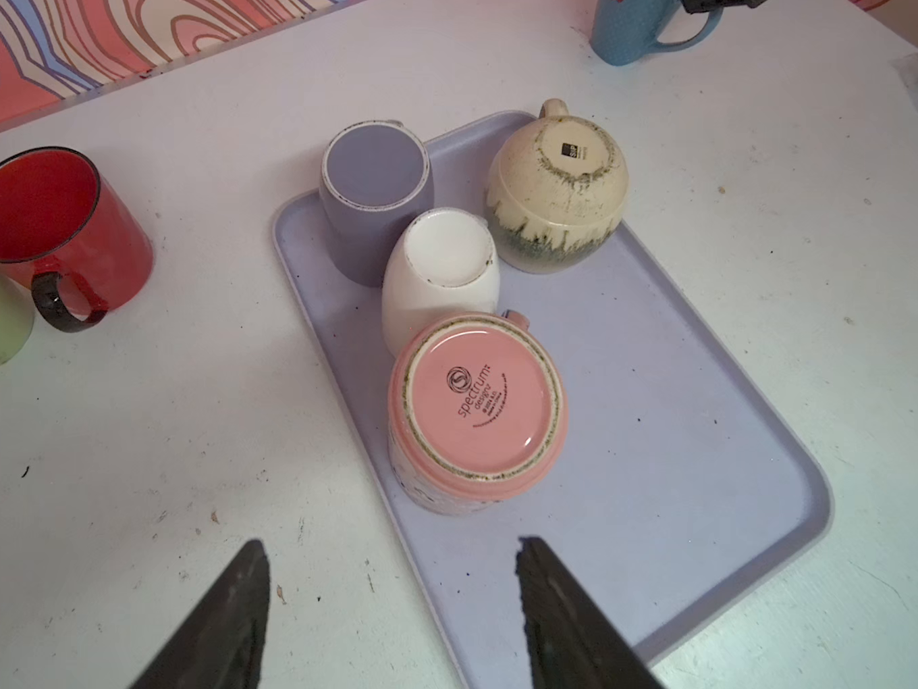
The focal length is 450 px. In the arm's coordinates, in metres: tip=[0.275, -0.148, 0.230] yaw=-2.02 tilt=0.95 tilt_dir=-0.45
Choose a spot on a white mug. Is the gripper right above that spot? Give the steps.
White mug: pixel (443, 263)
Spot straight below the gripper: (391, 568)
Offset right in the picture ~ 0.031 m
Offset up in the picture ~ 0.144 m
Picture right, in the arm's axes = (cos(yaw), sin(yaw)) = (cos(-2.02), sin(-2.02)) = (-0.434, -0.901)
Picture up, in the arm's axes = (-sin(yaw), cos(yaw)) = (0.901, -0.434)
Move = offset right * picture right + offset up * picture up = 0.031 * (-0.434, -0.901) + 0.144 * (0.901, -0.434) = (0.116, -0.090) m
Goal = tip + move = (0.275, -0.148) + (0.116, -0.090) = (0.391, -0.238) m
Distance to move = sqrt(0.116**2 + (-0.090)**2) = 0.147 m
Lined up (within 0.02 m)? 0.147 >= 0.02, so no
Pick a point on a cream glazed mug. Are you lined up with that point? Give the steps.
Cream glazed mug: pixel (559, 192)
Spot straight below the gripper: (391, 568)
Offset right in the picture ~ 0.113 m
Offset up in the picture ~ 0.204 m
Picture right, in the arm's axes = (cos(yaw), sin(yaw)) = (cos(-2.02), sin(-2.02)) = (-0.434, -0.901)
Picture up, in the arm's axes = (-sin(yaw), cos(yaw)) = (0.901, -0.434)
Move = offset right * picture right + offset up * picture up = 0.113 * (-0.434, -0.901) + 0.204 * (0.901, -0.434) = (0.135, -0.190) m
Goal = tip + move = (0.275, -0.148) + (0.135, -0.190) = (0.410, -0.338) m
Distance to move = sqrt(0.135**2 + (-0.190)**2) = 0.233 m
Lined up (within 0.02 m)? 0.233 >= 0.02, so no
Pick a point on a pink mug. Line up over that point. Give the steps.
Pink mug: pixel (475, 403)
Spot straight below the gripper: (391, 568)
Offset right in the picture ~ 0.041 m
Offset up in the picture ~ 0.065 m
Picture right, in the arm's axes = (cos(yaw), sin(yaw)) = (cos(-2.02), sin(-2.02)) = (-0.434, -0.901)
Picture up, in the arm's axes = (-sin(yaw), cos(yaw)) = (0.901, -0.434)
Move = offset right * picture right + offset up * picture up = 0.041 * (-0.434, -0.901) + 0.065 * (0.901, -0.434) = (0.041, -0.065) m
Goal = tip + move = (0.275, -0.148) + (0.041, -0.065) = (0.316, -0.213) m
Distance to move = sqrt(0.041**2 + (-0.065)**2) = 0.077 m
Lined up before the move (within 0.02 m)? 0.077 >= 0.02, so no
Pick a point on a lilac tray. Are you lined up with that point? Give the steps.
Lilac tray: pixel (689, 473)
Spot straight below the gripper: (391, 568)
Offset right in the picture ~ 0.205 m
Offset up in the picture ~ 0.052 m
Picture right, in the arm's axes = (cos(yaw), sin(yaw)) = (cos(-2.02), sin(-2.02)) = (-0.434, -0.901)
Picture up, in the arm's axes = (-sin(yaw), cos(yaw)) = (0.901, -0.434)
Move = offset right * picture right + offset up * picture up = 0.205 * (-0.434, -0.901) + 0.052 * (0.901, -0.434) = (-0.042, -0.207) m
Goal = tip + move = (0.275, -0.148) + (-0.042, -0.207) = (0.233, -0.355) m
Distance to move = sqrt((-0.042)**2 + (-0.207)**2) = 0.211 m
Lined up (within 0.02 m)? 0.211 >= 0.02, so no
